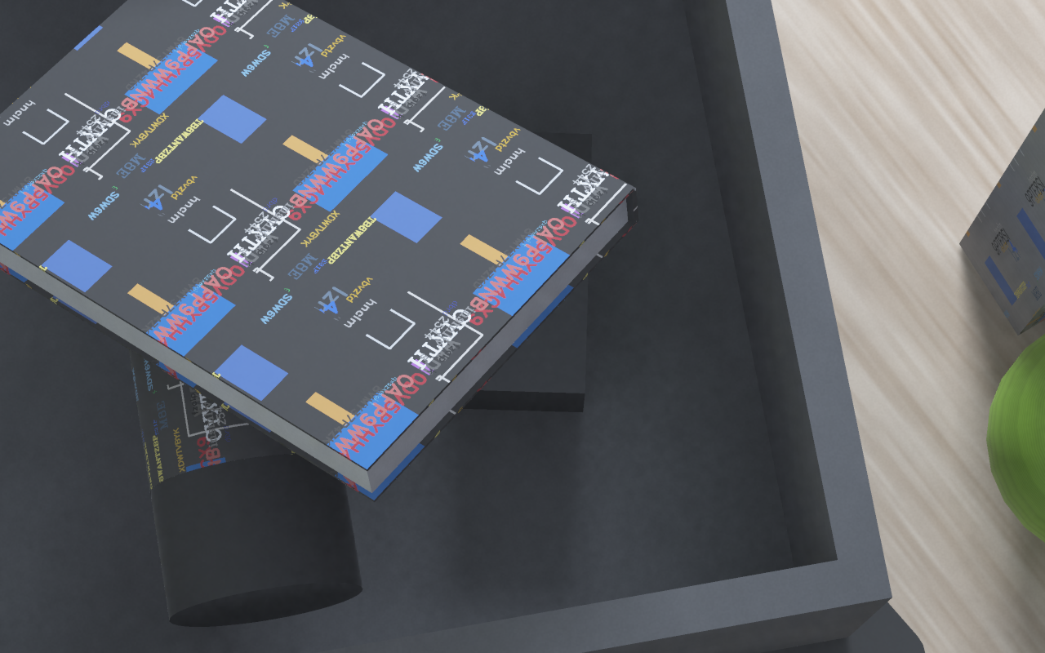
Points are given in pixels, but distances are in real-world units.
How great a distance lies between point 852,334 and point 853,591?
0.518 ft

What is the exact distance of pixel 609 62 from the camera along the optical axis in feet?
3.30

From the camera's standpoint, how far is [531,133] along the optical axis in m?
0.86

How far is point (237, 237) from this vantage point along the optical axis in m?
0.85

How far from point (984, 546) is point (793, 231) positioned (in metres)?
0.16

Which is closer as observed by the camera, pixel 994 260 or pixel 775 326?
pixel 775 326

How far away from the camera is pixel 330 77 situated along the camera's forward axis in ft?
2.90

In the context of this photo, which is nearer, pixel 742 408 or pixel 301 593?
pixel 301 593

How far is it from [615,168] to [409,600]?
0.16 metres

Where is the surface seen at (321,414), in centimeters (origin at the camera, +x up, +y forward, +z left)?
(-2.4, 80.6, 5.5)

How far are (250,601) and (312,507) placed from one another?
0.04 metres

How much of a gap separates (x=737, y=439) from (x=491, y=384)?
0.09 meters

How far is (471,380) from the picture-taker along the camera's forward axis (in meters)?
0.82

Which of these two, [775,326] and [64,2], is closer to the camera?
[775,326]

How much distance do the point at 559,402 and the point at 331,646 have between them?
11.1 cm

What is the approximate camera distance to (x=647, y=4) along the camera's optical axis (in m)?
1.01

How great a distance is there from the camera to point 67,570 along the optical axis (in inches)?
38.28

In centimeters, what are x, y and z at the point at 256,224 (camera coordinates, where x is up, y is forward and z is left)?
(3.0, 85.0, 7.7)

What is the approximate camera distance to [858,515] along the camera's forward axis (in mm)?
857

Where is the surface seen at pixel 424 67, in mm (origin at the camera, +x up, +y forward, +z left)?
(89, 1007, 34)

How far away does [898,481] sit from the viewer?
98.1 cm
